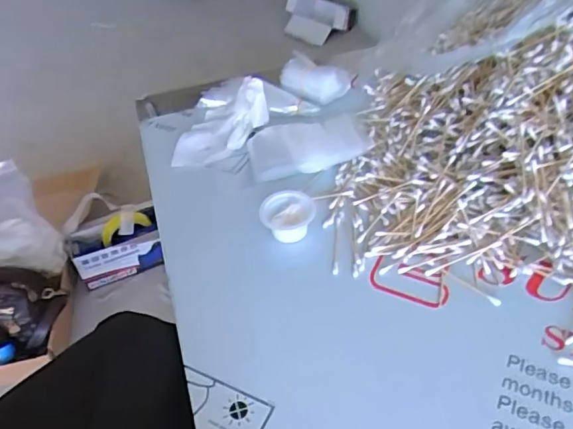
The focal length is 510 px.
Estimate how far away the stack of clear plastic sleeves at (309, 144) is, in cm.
59.0
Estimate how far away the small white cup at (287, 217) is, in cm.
51.1
